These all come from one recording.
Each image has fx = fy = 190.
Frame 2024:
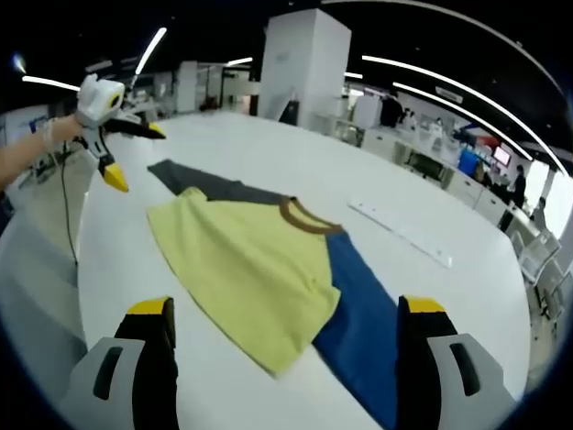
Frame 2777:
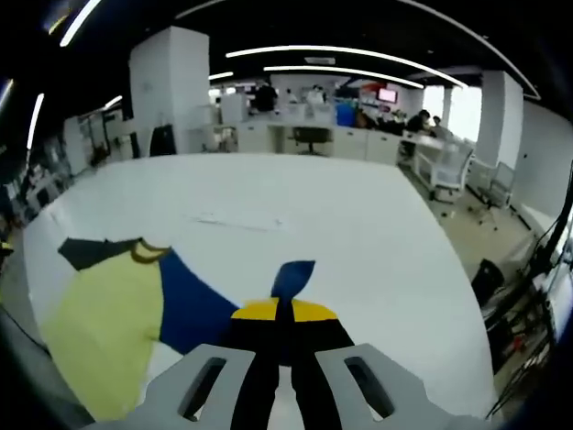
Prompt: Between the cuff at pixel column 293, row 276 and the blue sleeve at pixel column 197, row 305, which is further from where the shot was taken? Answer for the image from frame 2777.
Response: The blue sleeve

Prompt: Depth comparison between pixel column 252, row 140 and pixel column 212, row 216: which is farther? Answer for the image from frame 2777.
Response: Pixel column 252, row 140

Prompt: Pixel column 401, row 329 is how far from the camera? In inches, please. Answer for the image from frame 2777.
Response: 9.2 inches

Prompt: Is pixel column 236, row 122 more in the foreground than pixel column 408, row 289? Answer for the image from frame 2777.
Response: No

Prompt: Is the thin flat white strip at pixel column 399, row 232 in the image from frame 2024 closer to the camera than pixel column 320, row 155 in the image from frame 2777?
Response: Yes

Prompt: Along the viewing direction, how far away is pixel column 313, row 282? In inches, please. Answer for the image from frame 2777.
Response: 13.0 inches

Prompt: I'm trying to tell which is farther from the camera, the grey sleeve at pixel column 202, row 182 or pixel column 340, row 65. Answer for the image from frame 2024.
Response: Pixel column 340, row 65

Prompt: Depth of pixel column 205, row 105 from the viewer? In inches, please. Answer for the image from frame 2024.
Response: 210.7 inches

